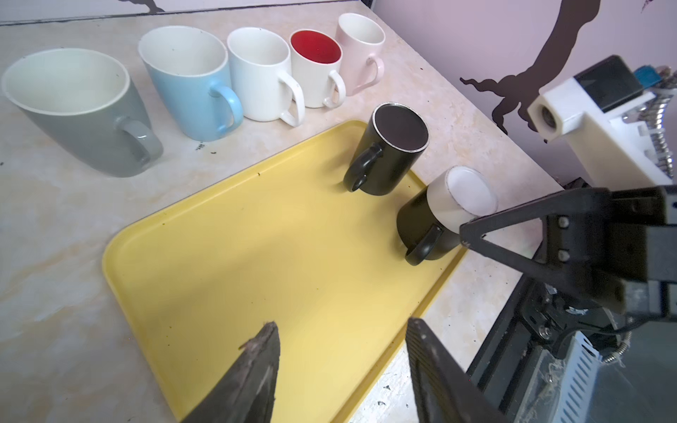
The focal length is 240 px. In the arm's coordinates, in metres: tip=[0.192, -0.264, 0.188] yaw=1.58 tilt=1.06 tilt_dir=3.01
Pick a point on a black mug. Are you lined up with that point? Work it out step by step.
Black mug: pixel (393, 143)
Going straight down, the gripper lands at: (297, 354)
Offset right in the image ~ 0.083 m
Offset up in the image ~ 0.198 m
Image right, in the arm's axes = (cos(yaw), sin(yaw)) = (cos(1.58), sin(1.58)) = (-0.009, 1.000)
Image up, in the arm's axes = (-sin(yaw), cos(yaw)) = (-1.000, -0.009)
Move = offset right * image right + offset up * image up = 0.083 * (-0.009, 1.000) + 0.198 * (-1.000, -0.009) = (-0.199, 0.081) m
New position = tip + move = (0.192, -0.264) + (-0.199, 0.081) = (-0.007, -0.183) m
Length of the move = sqrt((-0.199)**2 + 0.081**2) = 0.215 m
Lined up (within 0.02 m)? 0.215 >= 0.02, so no
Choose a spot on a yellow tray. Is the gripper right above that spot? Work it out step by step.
Yellow tray: pixel (283, 249)
Going straight down, the gripper lands at: (297, 354)
Offset right in the image ~ -0.027 m
Offset up in the image ~ 0.101 m
Image right, in the arm's axes = (cos(yaw), sin(yaw)) = (cos(1.58), sin(1.58)) = (-0.009, 1.000)
Image up, in the arm's axes = (-sin(yaw), cos(yaw)) = (-1.000, -0.009)
Move = offset right * image right + offset up * image up = -0.027 * (-0.009, 1.000) + 0.101 * (-1.000, -0.009) = (-0.101, -0.028) m
New position = tip + move = (0.192, -0.264) + (-0.101, -0.028) = (0.091, -0.292) m
Length of the move = sqrt((-0.101)**2 + (-0.028)**2) = 0.105 m
Lined up (within 0.02 m)? 0.105 >= 0.02, so no
